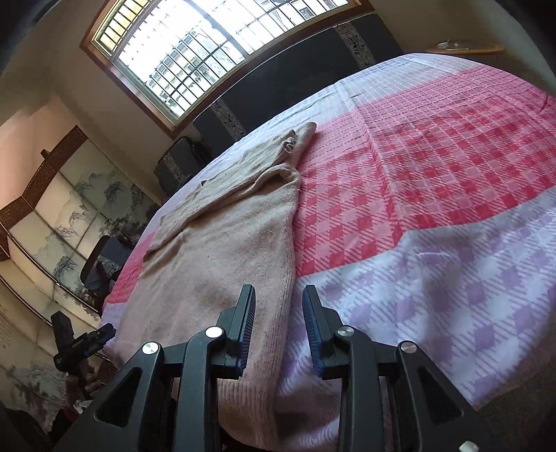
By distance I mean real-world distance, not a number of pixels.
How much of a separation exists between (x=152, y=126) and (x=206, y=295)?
2074mm

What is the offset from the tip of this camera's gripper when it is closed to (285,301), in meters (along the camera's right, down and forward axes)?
(0.005, 0.008, 0.015)

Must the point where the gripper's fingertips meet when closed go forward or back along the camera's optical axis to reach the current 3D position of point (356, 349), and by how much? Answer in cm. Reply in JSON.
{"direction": "back", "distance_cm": 6.0}

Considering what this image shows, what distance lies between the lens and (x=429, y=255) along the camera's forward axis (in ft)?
0.32

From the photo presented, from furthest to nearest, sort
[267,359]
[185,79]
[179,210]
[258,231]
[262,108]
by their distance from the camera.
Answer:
[185,79] → [262,108] → [179,210] → [258,231] → [267,359]

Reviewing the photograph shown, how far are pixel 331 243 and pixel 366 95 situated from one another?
0.33 metres

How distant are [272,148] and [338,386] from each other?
321mm

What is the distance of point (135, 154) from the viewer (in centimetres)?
181.6

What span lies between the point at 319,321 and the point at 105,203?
7.957 feet

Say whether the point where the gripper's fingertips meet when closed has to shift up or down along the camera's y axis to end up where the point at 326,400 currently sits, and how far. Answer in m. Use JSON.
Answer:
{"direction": "down", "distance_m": 0.054}

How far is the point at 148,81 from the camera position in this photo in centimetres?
140.5

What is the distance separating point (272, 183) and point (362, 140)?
0.13 metres

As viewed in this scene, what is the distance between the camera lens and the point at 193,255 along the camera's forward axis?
29.2cm

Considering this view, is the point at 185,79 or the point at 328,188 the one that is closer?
the point at 328,188

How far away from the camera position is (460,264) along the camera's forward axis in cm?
8.2

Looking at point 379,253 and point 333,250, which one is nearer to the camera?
point 379,253

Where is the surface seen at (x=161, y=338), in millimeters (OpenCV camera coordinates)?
(-141, 123, 212)

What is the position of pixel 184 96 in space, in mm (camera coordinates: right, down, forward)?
(-873, -1324, 1560)

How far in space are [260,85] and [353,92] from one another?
1043 millimetres

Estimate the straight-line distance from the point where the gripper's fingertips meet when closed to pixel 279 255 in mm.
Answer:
54

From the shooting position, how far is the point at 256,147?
0.43 m

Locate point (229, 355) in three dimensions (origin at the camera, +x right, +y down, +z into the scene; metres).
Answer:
(-0.018, 0.045, 0.073)

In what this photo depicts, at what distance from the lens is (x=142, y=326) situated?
26.1cm

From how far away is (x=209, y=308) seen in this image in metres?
0.19

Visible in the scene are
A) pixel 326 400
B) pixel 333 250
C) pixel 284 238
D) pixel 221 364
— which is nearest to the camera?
pixel 221 364

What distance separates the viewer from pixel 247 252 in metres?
0.21

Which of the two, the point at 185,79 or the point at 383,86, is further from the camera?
the point at 185,79
